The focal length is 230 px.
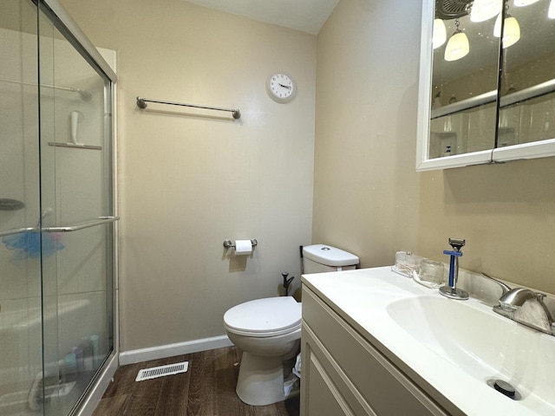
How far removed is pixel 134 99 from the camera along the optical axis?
147cm

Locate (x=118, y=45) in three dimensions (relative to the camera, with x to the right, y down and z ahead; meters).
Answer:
(-1.01, -1.03, 1.44)

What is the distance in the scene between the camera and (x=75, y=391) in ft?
3.72

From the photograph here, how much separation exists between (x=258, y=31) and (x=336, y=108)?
84 centimetres

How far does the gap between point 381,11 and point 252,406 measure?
218 centimetres

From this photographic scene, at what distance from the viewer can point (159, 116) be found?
150 centimetres

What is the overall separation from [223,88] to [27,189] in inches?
48.0

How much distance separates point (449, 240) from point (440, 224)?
0.47 ft

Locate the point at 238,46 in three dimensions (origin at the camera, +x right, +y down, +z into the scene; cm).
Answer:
(-28, -117, 164)

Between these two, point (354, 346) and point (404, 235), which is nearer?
point (354, 346)

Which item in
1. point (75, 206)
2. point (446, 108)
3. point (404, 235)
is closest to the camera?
point (446, 108)

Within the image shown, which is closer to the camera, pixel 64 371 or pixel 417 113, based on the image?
pixel 417 113

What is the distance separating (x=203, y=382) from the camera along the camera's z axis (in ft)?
4.50

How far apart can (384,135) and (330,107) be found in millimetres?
619

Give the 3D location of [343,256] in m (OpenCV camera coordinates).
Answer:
(0.38, 0.28, 1.29)

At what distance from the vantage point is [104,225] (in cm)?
143

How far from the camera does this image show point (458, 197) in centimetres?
80

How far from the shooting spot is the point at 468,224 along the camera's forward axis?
0.77 m

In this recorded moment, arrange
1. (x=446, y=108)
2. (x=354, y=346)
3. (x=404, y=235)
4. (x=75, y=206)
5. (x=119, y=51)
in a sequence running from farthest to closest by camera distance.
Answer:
(x=119, y=51) → (x=75, y=206) → (x=404, y=235) → (x=446, y=108) → (x=354, y=346)

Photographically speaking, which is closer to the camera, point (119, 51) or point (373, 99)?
point (373, 99)

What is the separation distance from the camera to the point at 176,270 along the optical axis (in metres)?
1.59

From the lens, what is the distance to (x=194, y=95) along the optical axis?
5.13ft

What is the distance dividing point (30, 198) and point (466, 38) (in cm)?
181
